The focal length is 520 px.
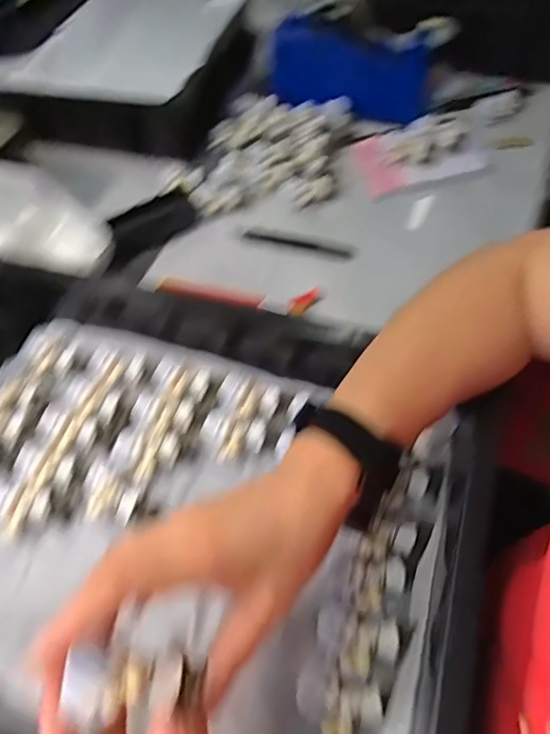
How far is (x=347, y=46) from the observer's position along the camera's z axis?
0.603m

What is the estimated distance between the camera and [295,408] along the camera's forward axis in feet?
1.446

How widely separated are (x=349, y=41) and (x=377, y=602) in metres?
0.590

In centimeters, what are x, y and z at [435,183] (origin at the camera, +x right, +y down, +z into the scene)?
(17.7, -20.3, 57.4)

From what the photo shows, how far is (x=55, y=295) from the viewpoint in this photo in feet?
1.548

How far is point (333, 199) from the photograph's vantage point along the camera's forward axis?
0.581 metres

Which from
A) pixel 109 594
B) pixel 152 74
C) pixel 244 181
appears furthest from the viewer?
pixel 152 74

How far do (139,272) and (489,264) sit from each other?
1.272 feet

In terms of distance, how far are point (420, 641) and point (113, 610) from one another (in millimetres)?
208

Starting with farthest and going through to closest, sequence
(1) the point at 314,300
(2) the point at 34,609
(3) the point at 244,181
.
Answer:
(3) the point at 244,181 → (1) the point at 314,300 → (2) the point at 34,609

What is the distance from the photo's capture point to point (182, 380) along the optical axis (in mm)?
449

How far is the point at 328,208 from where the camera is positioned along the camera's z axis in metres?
0.576

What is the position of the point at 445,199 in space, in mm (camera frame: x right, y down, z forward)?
(190, -187, 579)

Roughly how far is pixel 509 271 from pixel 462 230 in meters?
0.290

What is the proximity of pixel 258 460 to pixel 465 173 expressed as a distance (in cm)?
39.1

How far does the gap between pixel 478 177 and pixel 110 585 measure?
543mm

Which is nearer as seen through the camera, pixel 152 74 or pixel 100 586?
pixel 100 586

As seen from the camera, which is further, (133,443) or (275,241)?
(275,241)

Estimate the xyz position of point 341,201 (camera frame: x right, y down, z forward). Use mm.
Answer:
(74, -185, 578)

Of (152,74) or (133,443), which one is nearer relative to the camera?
(133,443)

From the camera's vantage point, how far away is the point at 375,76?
24.90 inches

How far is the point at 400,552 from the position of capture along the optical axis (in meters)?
0.370

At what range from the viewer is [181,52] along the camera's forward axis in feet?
2.707
